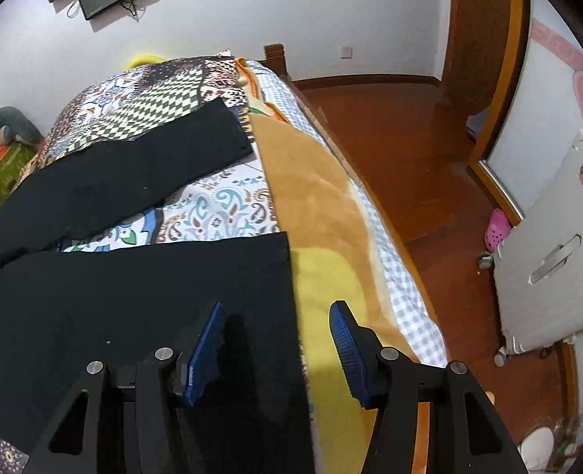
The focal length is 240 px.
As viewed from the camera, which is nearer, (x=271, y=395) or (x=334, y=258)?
(x=271, y=395)

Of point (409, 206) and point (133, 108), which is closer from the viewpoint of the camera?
point (133, 108)

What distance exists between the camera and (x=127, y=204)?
19.9 centimetres

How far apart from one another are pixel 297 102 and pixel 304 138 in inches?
14.11

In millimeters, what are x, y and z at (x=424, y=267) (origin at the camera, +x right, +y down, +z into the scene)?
(448, 96, 726)

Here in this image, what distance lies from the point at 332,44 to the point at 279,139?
1.521m

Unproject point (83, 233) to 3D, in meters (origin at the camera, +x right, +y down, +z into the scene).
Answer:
(-0.210, -0.007, 0.181)

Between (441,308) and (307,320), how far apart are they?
70.5cm

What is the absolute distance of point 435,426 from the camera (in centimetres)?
5.1

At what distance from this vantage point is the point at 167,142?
248 mm

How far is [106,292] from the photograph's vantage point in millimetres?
136

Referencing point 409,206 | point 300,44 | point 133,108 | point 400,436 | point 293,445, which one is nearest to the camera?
point 400,436

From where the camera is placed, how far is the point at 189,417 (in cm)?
9.7

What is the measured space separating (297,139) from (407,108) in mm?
1427

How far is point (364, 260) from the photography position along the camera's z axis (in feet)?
0.673

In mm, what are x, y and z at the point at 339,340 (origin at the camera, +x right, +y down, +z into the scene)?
(22, 45, 98)

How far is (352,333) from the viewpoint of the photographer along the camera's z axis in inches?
3.45

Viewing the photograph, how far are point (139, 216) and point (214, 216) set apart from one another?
0.281 feet

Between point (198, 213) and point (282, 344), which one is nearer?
point (282, 344)

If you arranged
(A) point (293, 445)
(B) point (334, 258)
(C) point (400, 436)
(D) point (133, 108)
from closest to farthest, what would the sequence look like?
(C) point (400, 436) < (A) point (293, 445) < (B) point (334, 258) < (D) point (133, 108)

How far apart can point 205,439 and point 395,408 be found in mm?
104

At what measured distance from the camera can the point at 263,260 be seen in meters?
0.157

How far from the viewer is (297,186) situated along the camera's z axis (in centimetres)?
21.0
